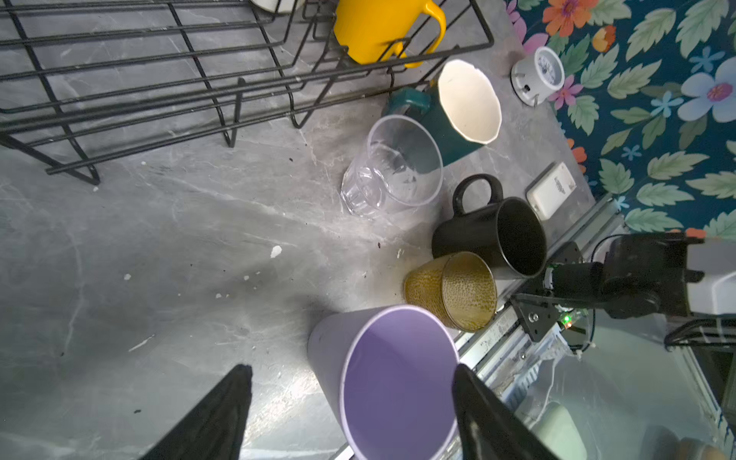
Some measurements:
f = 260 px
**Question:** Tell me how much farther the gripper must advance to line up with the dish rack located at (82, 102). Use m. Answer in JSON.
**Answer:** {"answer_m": 0.184}

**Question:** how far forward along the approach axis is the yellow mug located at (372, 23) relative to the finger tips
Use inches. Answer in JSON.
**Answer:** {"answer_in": 10.7}

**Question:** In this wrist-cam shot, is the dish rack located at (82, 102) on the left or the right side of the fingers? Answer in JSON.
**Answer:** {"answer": "left"}

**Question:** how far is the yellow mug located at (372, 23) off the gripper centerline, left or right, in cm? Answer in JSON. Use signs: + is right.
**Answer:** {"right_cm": 2.4}

